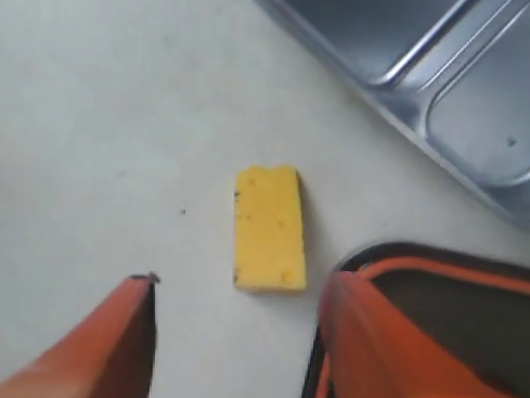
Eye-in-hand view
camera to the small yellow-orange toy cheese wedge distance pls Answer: The small yellow-orange toy cheese wedge sits about 25.4 centimeters away.
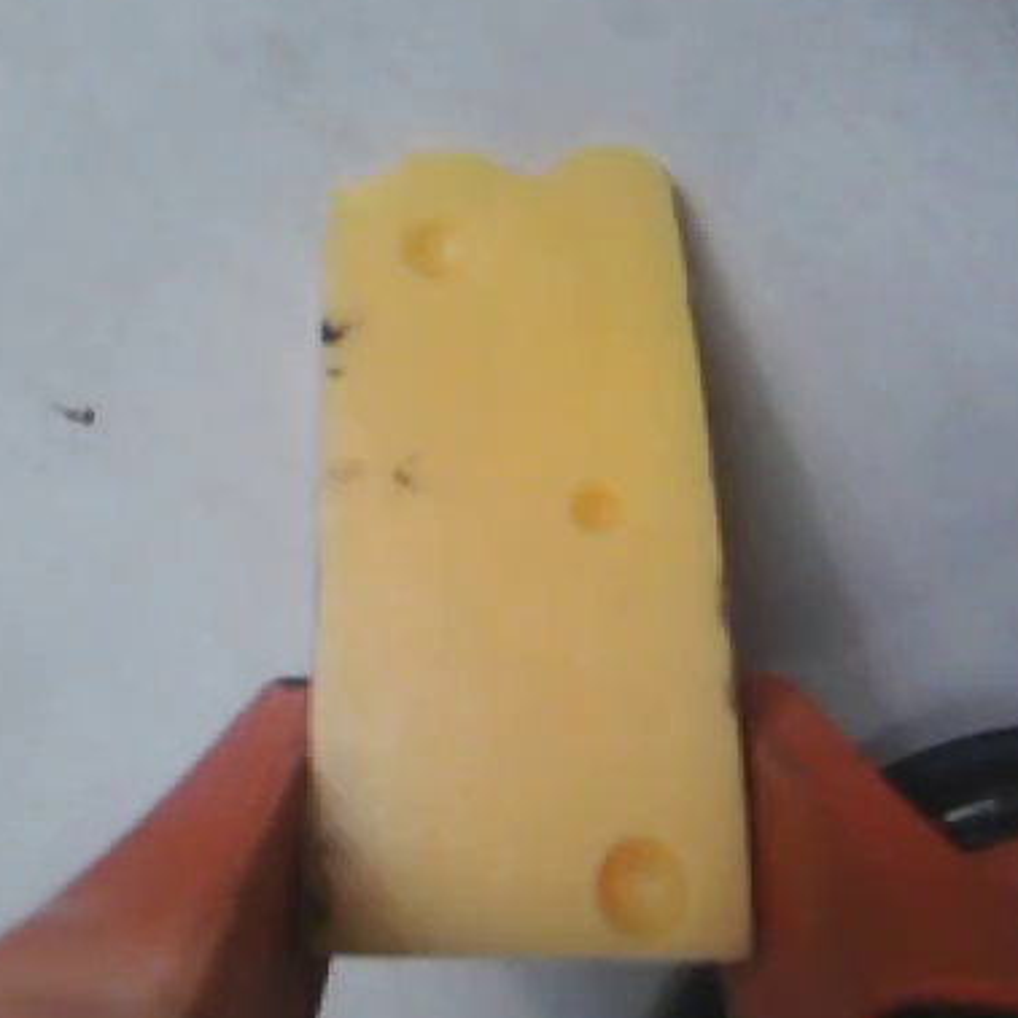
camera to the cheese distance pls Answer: The cheese sits about 9.9 centimeters away.
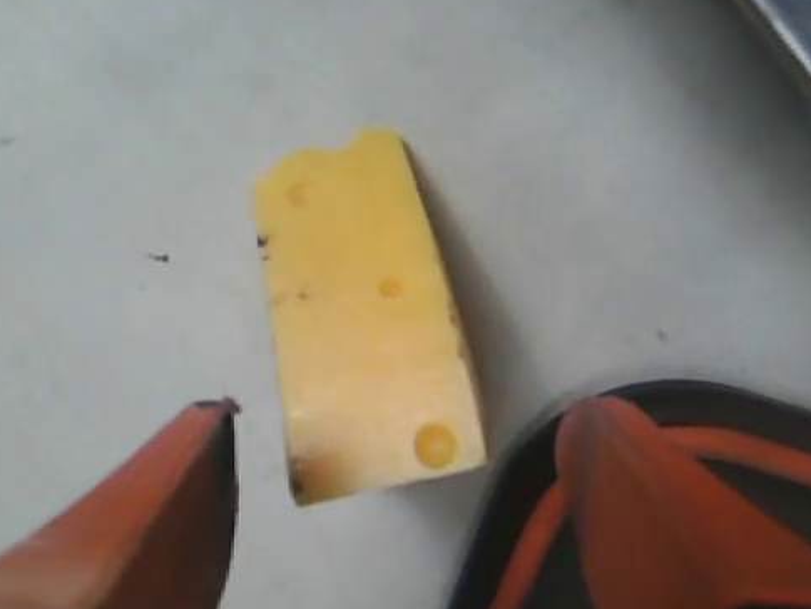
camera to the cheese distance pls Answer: The cheese sits about 14.5 centimeters away.
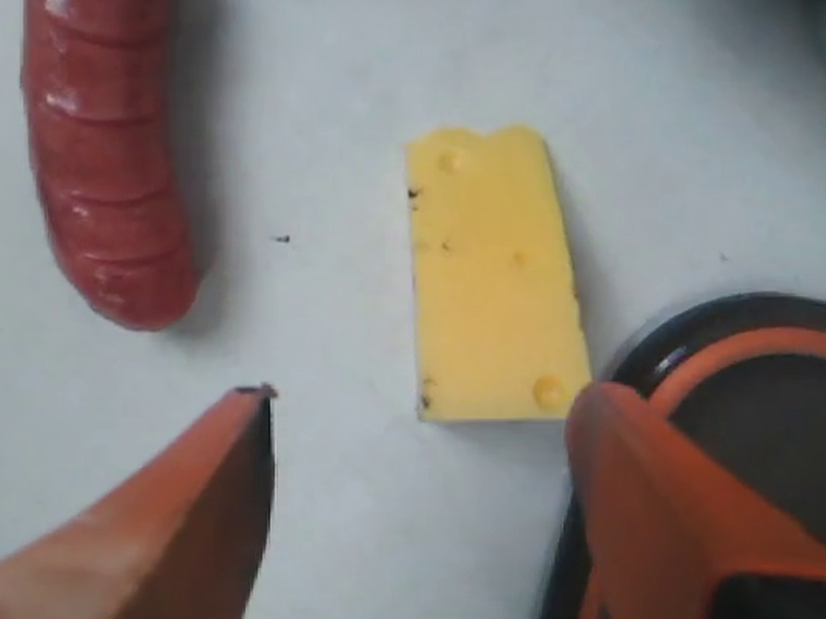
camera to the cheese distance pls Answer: The cheese sits about 15.1 centimeters away.
